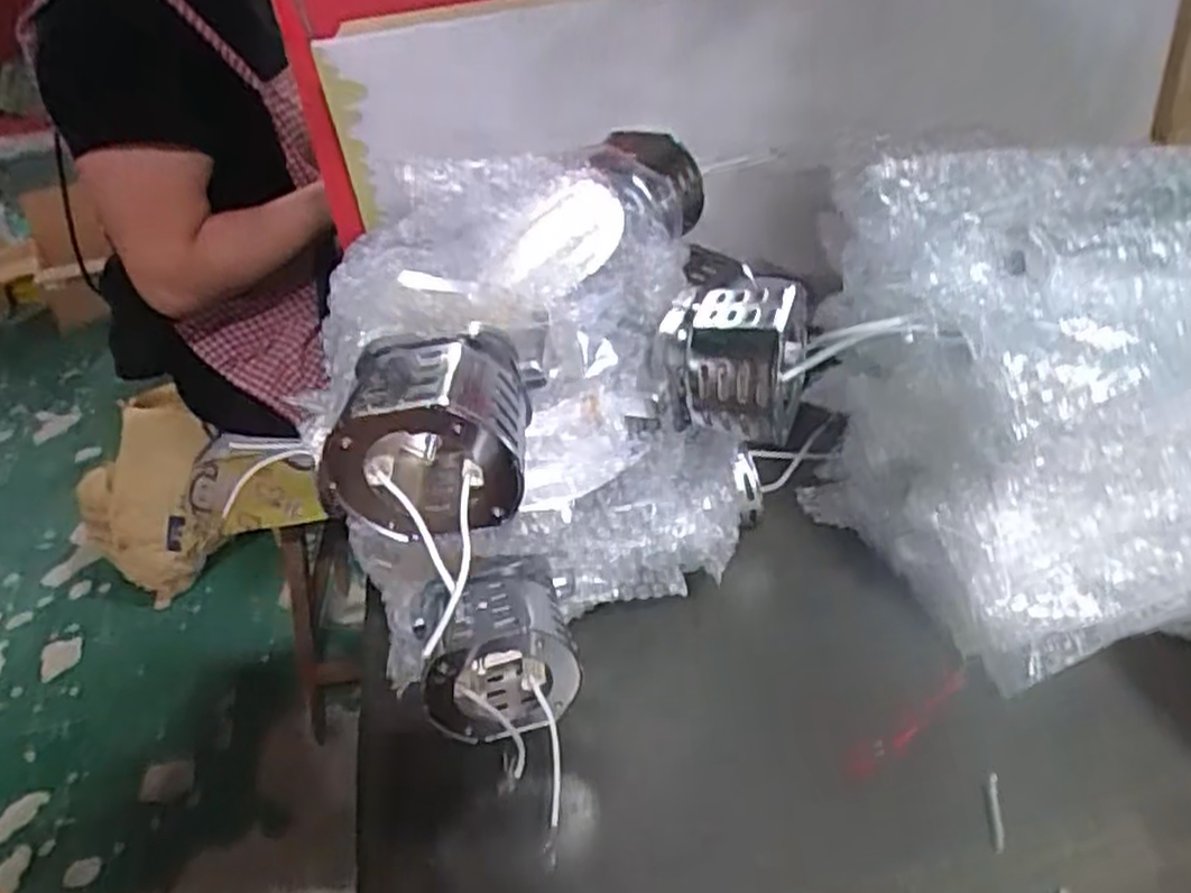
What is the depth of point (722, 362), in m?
0.305
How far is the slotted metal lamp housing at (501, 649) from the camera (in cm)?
33.3
